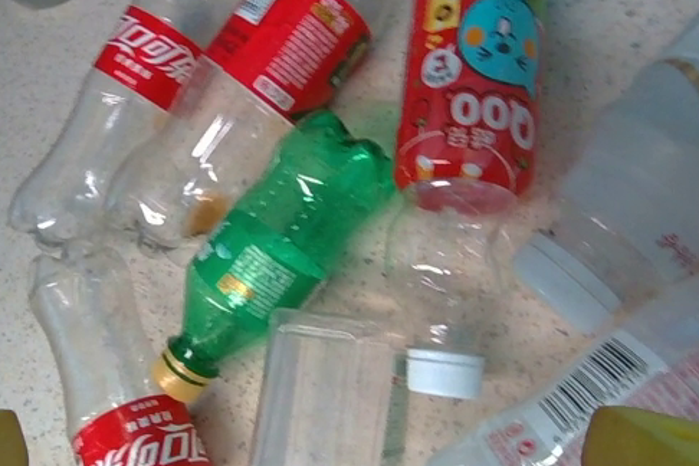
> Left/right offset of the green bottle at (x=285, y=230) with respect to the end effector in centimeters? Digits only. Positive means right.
-0.6
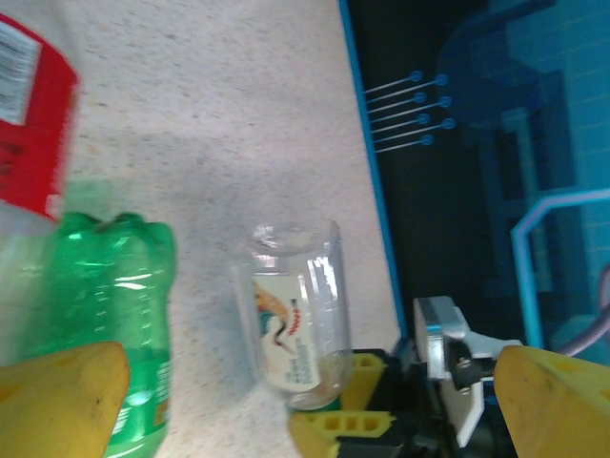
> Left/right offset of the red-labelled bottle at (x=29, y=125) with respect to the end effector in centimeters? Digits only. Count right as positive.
-9.8
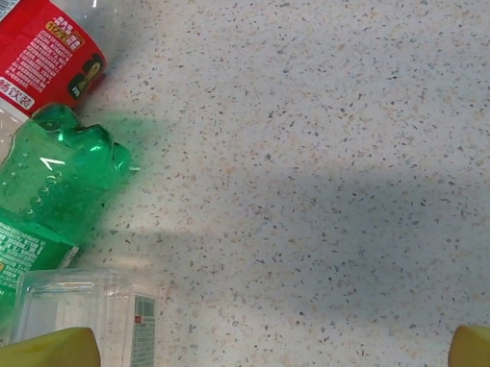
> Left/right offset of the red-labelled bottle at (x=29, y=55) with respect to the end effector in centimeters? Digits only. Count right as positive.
-14.1
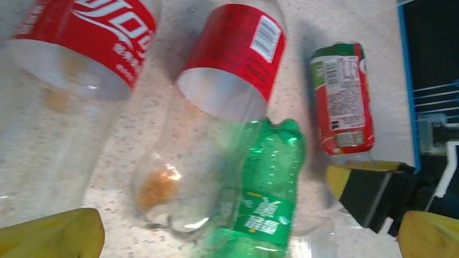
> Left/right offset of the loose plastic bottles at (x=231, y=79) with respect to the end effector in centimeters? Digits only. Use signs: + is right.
-1.3
